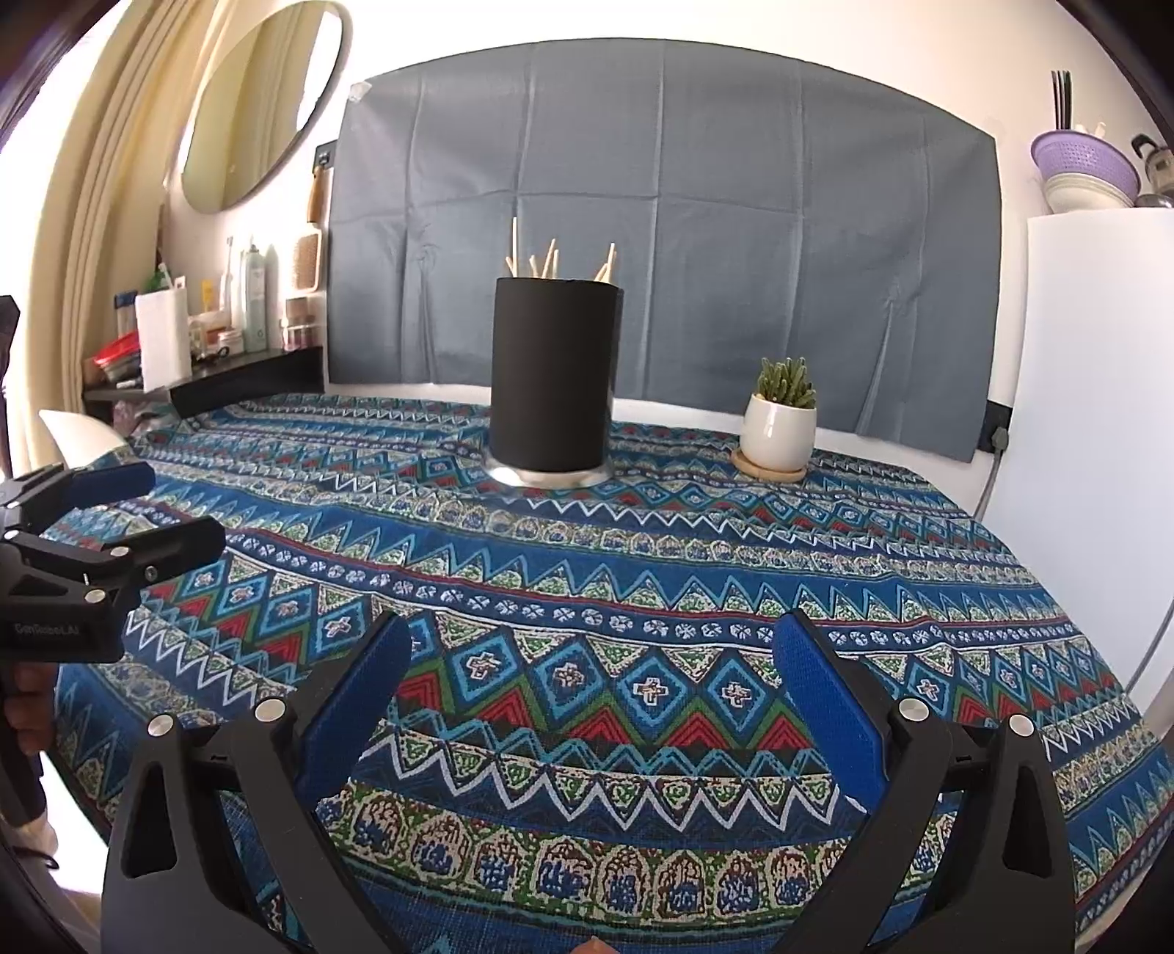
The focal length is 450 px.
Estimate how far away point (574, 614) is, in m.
0.216
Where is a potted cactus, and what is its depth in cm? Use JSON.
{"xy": [780, 412], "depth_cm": 39.8}
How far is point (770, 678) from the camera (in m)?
0.180
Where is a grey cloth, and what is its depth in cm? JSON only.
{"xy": [780, 207], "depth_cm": 50.4}
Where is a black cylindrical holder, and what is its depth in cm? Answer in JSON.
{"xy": [556, 332], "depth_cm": 32.0}
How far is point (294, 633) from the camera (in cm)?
17.5
